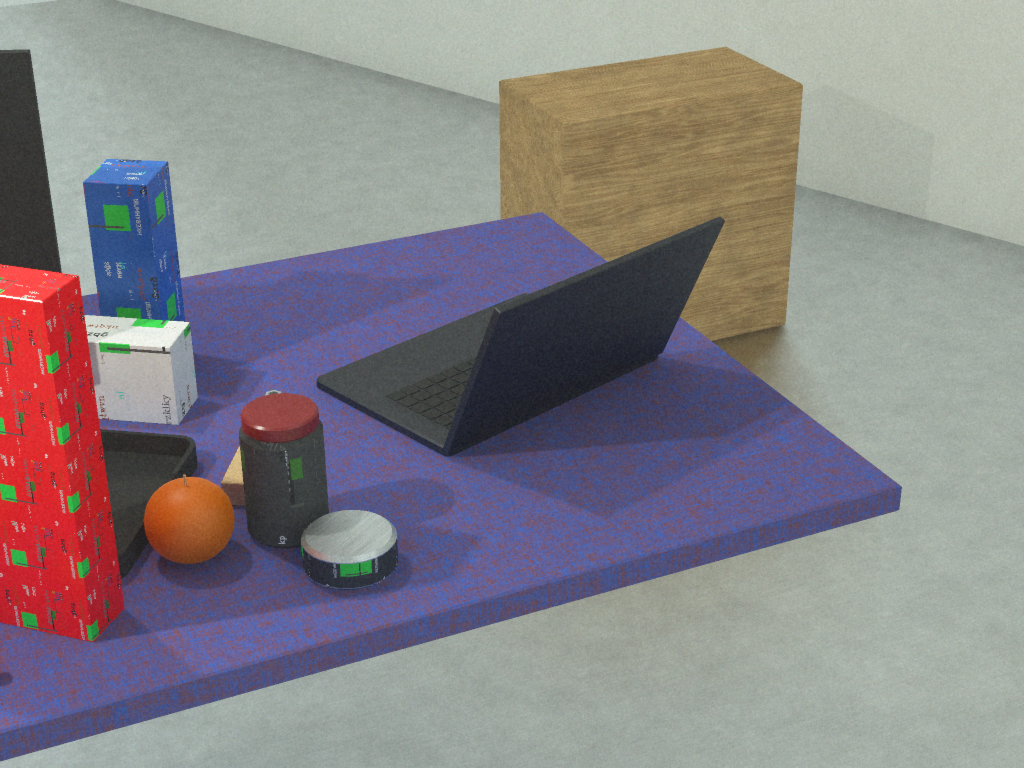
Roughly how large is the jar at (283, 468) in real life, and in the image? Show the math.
Real size ≈ 13.9 cm
Endpoints: (278, 393), (289, 547)
Size in the image = √((289 − 278)² + (547 − 393)²) = 154 px
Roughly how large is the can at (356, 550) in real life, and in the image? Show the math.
Real size ≈ 8.3 cm
Endpoints: (302, 550), (397, 550)
Size in the image = 397 − 302 = 95 px
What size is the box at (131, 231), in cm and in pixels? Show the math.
Real size ≈ 16.8 cm
Endpoints: (124, 160), (141, 318)
Size in the image = √((141 − 124)² + (318 − 160)²) = 159 px
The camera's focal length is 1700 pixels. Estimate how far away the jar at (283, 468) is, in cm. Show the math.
Depth = focal length × real size / size in the image = 1700 × 13.9 / 154 = 153.4 cm
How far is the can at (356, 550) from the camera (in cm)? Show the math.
Depth = focal length × real size / size in the image = 1700 × 8.3 / 95 = 148.5 cm
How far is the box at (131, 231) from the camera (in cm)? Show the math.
Depth = focal length × real size / size in the image = 1700 × 16.8 / 159 = 179.6 cm
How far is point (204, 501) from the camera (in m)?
1.492
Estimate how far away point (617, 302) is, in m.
1.706
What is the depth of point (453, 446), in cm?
168.1
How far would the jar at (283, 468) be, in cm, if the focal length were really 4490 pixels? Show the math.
Depth = focal length × real size / size in the image = 4490 × 13.9 / 154 = 405.3 cm
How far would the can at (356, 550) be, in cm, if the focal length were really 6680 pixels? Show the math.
Depth = focal length × real size / size in the image = 6680 × 8.3 / 95 = 583.6 cm
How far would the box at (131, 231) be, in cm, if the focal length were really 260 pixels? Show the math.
Depth = focal length × real size / size in the image = 260 × 16.8 / 159 = 27.5 cm
